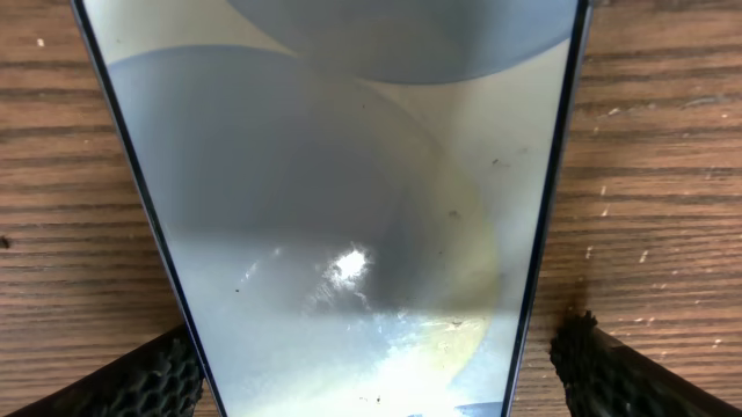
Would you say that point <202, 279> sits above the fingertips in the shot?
Yes

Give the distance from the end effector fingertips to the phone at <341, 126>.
Roughly 5.6 centimeters

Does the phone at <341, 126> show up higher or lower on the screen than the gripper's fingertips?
Higher

